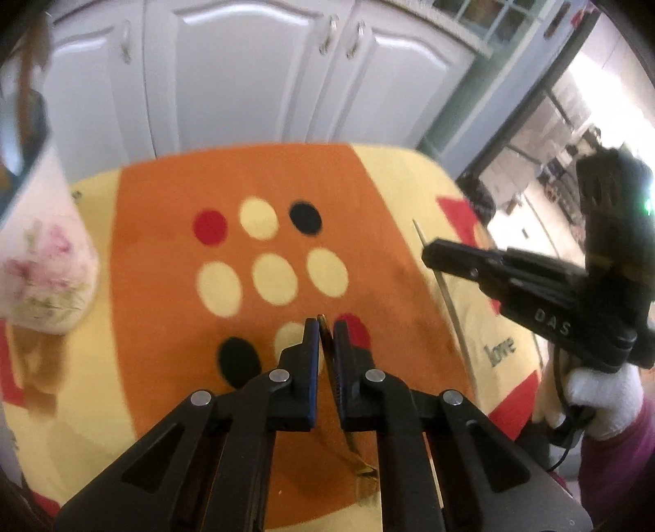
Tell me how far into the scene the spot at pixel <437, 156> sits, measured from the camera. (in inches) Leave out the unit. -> 32.2
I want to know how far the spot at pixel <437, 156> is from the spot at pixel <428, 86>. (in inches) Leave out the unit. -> 11.6
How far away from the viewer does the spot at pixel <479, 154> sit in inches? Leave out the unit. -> 26.1
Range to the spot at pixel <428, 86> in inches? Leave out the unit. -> 22.8
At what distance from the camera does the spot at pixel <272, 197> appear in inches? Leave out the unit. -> 8.4
